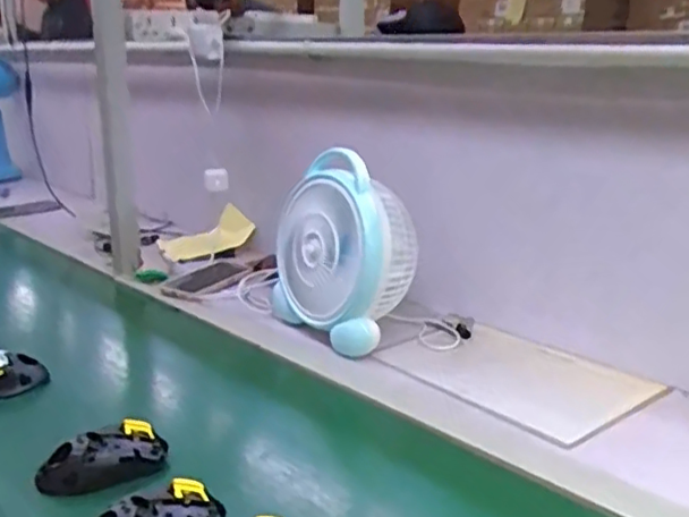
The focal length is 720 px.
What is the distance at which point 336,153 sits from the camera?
101.5cm

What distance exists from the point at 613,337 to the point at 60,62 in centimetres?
127.0

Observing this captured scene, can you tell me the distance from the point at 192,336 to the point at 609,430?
2.128ft

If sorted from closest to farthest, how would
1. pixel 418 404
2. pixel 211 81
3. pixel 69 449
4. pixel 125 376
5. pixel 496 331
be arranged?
pixel 69 449 → pixel 418 404 → pixel 496 331 → pixel 125 376 → pixel 211 81

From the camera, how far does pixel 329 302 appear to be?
3.305 ft

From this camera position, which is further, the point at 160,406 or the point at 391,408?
the point at 160,406

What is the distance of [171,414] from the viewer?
1199mm

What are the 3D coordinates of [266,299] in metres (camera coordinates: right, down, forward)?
(-0.127, 0.068, 1.181)

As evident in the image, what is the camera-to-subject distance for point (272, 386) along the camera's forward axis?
1.144m

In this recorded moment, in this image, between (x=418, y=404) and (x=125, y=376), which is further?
(x=125, y=376)

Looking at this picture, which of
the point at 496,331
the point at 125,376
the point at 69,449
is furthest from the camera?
the point at 125,376

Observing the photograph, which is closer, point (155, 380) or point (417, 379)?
point (417, 379)

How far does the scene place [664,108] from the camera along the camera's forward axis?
789 mm

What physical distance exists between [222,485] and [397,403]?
1.363 feet

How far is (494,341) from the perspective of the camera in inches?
40.24

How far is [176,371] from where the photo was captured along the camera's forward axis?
3.860ft

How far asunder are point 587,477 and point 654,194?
0.355m

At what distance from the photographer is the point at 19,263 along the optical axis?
1417mm

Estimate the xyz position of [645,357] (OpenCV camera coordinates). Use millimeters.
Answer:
(390, 128, 933)

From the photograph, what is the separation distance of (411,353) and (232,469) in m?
0.407

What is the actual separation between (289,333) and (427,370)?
0.226 m

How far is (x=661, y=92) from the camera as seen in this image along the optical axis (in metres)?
0.780

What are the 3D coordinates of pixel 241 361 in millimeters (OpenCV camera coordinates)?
(-163, 163, 1142)
